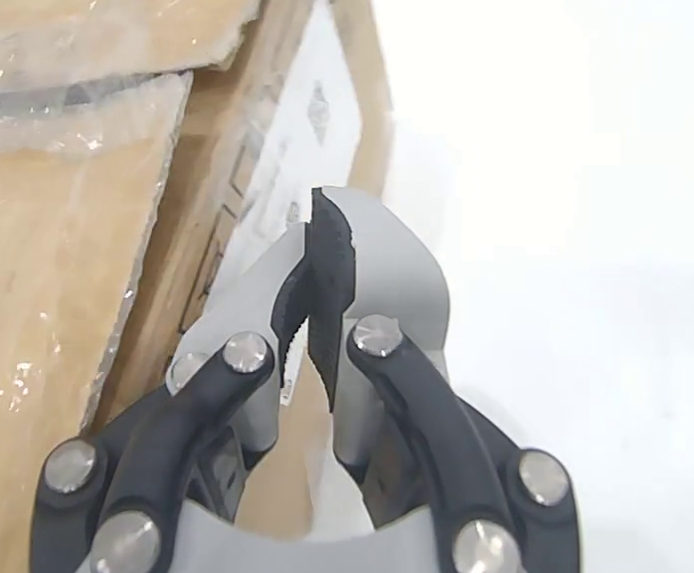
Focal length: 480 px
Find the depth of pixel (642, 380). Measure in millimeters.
Approx. 220 millimeters.
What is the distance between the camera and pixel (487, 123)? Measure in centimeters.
Approx. 27.7 centimeters.
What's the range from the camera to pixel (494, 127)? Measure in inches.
Approx. 10.9 inches.
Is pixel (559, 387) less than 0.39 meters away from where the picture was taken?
Yep.
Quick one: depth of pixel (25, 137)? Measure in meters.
Approx. 0.122 meters.
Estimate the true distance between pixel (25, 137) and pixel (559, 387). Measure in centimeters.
Approx. 23.0 centimeters.
